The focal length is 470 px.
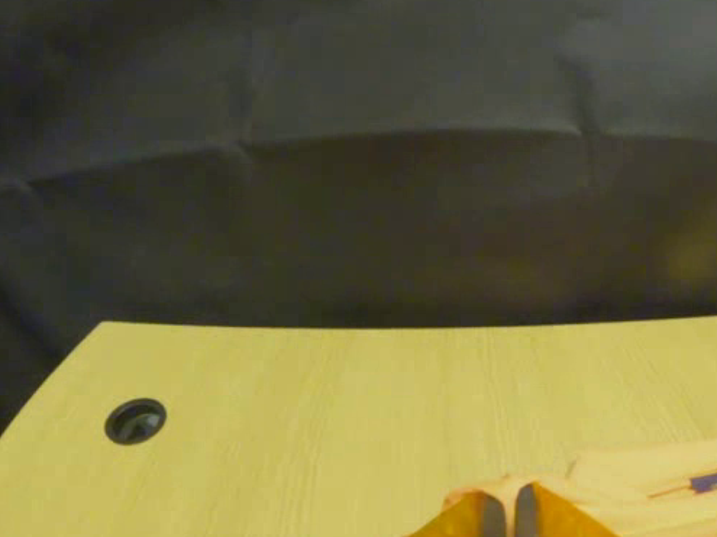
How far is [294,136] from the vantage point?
41.5 centimetres

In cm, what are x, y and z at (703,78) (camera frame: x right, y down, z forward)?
(29.9, -21.0, 30.5)

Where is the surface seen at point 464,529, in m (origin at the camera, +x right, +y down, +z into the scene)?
(0.023, 0.081, 0.106)

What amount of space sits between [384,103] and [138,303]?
1.275 feet

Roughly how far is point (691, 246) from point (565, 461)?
0.917ft

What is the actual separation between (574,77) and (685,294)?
0.908 ft

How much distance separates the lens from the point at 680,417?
0.841 ft

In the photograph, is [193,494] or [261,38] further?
[261,38]

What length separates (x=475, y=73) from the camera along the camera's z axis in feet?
1.176

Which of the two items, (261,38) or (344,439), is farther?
(261,38)

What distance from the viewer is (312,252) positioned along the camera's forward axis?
461 mm

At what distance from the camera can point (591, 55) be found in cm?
32.7

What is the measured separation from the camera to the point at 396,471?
27.6 centimetres

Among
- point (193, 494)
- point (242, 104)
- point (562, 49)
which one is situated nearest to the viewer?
point (193, 494)

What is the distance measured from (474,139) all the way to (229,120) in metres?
0.235

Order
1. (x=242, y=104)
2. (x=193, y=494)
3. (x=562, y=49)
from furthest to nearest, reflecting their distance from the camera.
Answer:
(x=242, y=104), (x=562, y=49), (x=193, y=494)

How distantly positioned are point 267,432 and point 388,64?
35.1cm

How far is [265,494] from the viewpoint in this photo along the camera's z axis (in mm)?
269

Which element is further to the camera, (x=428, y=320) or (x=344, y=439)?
(x=428, y=320)

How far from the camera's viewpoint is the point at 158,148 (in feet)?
1.459

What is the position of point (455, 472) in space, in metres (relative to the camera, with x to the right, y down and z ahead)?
(0.054, 0.149, 0.266)

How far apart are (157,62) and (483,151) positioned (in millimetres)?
354

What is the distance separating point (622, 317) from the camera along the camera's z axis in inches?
16.45
